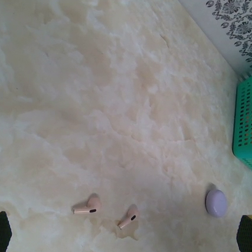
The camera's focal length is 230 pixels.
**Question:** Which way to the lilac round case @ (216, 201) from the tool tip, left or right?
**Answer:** Right, I think.

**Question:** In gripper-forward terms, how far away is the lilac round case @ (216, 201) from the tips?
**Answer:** About 245 mm along the axis.

